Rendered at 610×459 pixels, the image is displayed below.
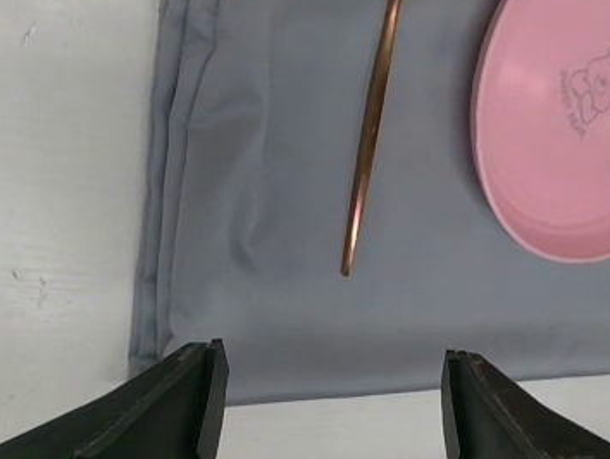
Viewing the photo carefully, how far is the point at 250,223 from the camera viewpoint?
0.32m

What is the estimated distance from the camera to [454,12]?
329 millimetres

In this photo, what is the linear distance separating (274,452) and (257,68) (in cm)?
21.7

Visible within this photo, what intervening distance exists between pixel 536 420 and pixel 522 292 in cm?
33.2

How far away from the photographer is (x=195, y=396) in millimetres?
137

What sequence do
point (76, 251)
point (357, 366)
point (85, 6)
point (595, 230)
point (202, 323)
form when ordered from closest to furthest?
point (85, 6), point (76, 251), point (202, 323), point (357, 366), point (595, 230)

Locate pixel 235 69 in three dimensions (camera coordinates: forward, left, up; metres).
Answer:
(0.290, 0.028, 0.065)

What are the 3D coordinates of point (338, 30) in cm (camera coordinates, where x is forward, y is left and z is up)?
(30.9, -1.5, 8.8)

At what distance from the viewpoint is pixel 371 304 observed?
0.37 m

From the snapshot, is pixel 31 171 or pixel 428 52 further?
pixel 428 52

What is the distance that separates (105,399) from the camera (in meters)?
0.11

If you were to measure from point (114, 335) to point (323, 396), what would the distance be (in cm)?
12.2

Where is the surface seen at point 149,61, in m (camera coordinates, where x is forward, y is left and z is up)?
(0.287, 0.063, 0.068)

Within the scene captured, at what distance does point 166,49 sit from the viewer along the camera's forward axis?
0.933ft

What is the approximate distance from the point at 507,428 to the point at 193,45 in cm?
22.8

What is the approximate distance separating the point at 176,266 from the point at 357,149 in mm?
103

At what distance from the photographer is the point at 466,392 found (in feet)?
0.41

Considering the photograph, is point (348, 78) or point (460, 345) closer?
point (348, 78)

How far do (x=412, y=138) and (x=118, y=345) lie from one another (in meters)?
0.18

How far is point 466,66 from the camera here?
34.1cm

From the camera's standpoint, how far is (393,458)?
42.5cm

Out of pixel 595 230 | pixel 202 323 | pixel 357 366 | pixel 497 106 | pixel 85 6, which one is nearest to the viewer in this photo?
pixel 85 6

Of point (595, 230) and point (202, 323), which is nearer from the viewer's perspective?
point (202, 323)
